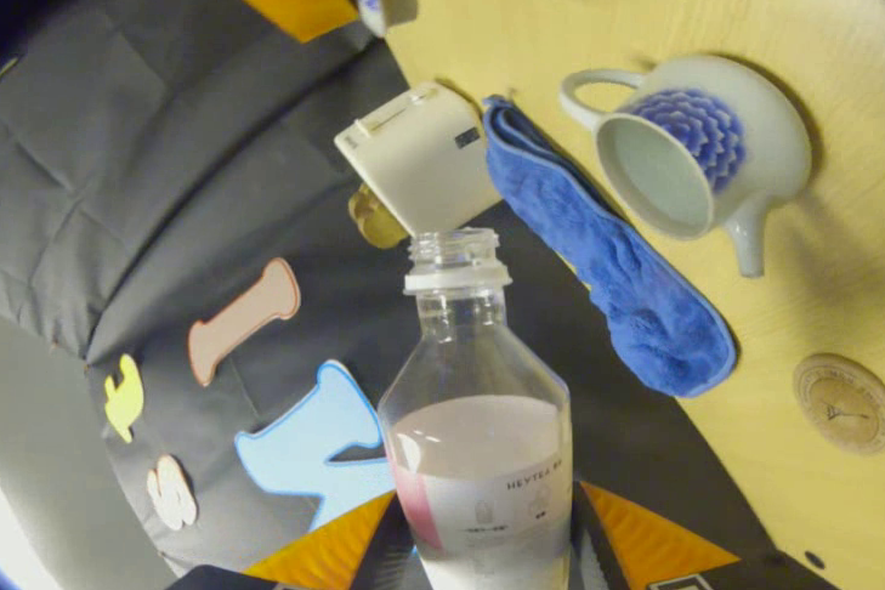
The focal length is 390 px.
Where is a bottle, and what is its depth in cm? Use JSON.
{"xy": [477, 402], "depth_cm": 10.0}
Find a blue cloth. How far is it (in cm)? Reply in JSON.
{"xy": [671, 338], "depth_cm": 33.4}
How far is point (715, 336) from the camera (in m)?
0.29
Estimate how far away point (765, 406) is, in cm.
30.2
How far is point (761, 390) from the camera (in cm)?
29.5
